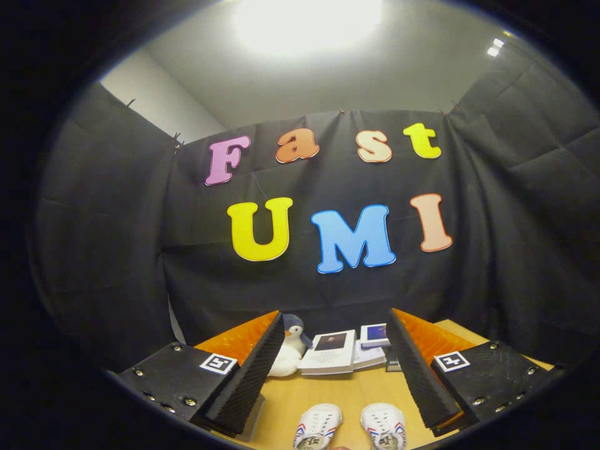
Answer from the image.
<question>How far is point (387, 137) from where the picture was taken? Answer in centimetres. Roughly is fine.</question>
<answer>The depth is 95 cm.</answer>
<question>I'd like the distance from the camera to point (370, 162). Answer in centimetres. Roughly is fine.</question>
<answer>93 cm from the camera.</answer>
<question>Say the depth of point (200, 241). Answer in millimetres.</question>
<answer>1016 mm or so.</answer>
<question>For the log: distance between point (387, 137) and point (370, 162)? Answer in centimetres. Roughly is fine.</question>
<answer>Roughly 23 cm.</answer>
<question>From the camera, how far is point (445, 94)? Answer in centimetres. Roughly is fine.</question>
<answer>About 156 cm from the camera.</answer>
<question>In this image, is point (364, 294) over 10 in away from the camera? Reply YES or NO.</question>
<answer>YES</answer>
